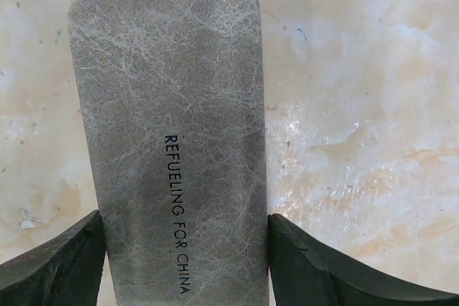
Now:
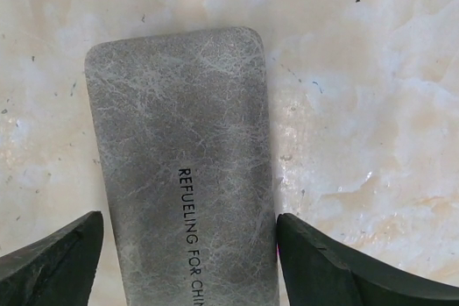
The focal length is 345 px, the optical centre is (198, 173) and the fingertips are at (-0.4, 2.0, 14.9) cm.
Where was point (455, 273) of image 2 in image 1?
[444, 231]
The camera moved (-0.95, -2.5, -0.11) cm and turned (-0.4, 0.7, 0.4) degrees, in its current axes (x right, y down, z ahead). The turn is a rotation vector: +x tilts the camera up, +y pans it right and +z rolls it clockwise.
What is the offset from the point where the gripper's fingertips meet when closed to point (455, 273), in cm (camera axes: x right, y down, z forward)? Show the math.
In image 1: (444, 231)
Lens distortion: small
With the camera's turn undone = (444, 231) rotated by (0.4, -0.7, -0.4) degrees = (438, 226)
Disparity in y = 226 - 273 = -47 px
Pixels from centre = 226 - 173 = 53 px
Depth = (focal length * move down - pixels from centre * move ahead) / disparity = (345 * (-2.5) - 53 * (-0.11)) / (-47) = (-862.5 - (-5.83)) / (-47) = -856.67 / (-47) = 18.2 cm
Right of the camera ≈ 13.8 cm
Down from the camera ≈ 5.4 cm
Offset = (right, down, depth) - fingertips = (13.8, 5.4, 18.2) - (-0.4, 2.0, 14.9) = (14.2, 3.4, 3.3) cm
Between the fingers? no
